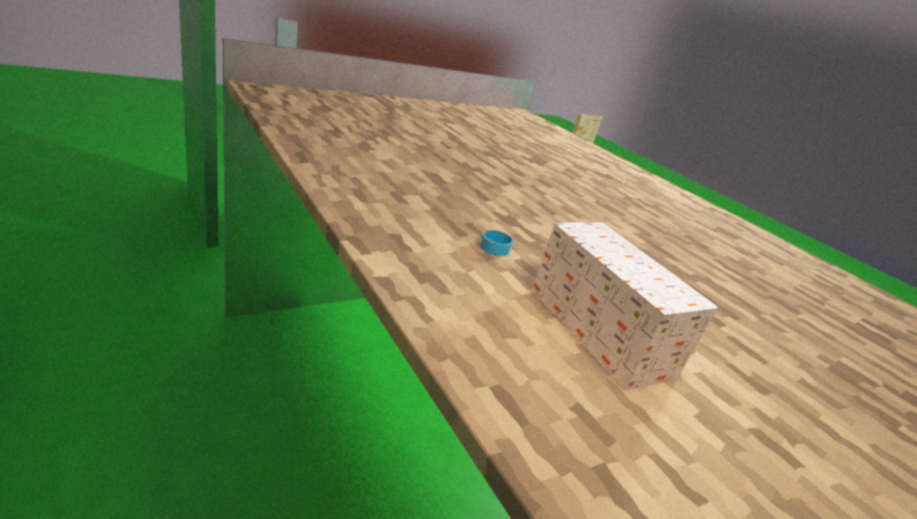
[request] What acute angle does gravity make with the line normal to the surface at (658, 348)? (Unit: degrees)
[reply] 90°
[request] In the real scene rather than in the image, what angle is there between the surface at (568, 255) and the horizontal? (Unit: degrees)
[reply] 90°
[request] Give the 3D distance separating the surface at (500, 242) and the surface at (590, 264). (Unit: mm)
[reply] 258 mm
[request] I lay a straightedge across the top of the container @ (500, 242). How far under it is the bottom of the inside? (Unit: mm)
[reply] 21 mm
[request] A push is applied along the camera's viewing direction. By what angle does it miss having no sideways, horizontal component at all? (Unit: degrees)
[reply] 62°
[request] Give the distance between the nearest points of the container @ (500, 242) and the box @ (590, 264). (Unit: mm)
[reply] 101 mm
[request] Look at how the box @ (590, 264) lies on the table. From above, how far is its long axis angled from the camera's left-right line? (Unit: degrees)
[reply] 65°
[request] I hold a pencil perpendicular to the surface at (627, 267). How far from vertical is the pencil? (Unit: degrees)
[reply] 0°
